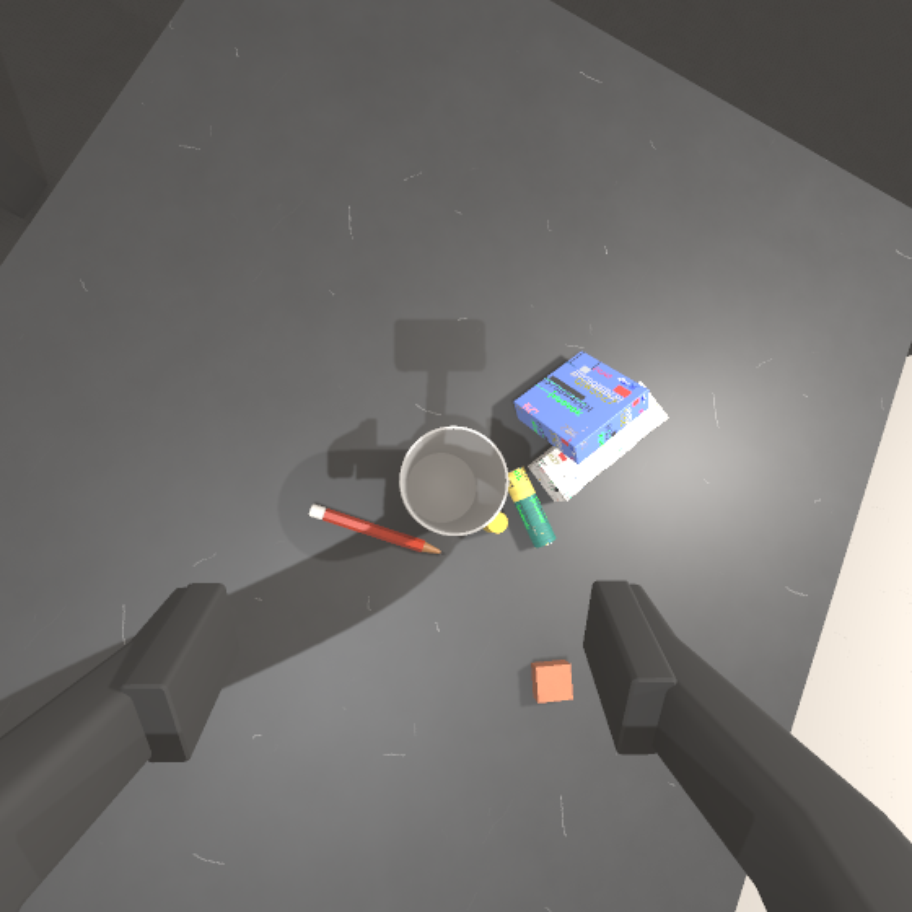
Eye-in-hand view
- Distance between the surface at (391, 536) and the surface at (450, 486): 67 mm
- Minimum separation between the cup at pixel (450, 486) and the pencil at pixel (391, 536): 15 mm
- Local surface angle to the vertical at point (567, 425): 51°
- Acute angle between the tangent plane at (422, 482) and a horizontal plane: 0°
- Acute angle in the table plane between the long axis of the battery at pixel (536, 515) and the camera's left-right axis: 65°
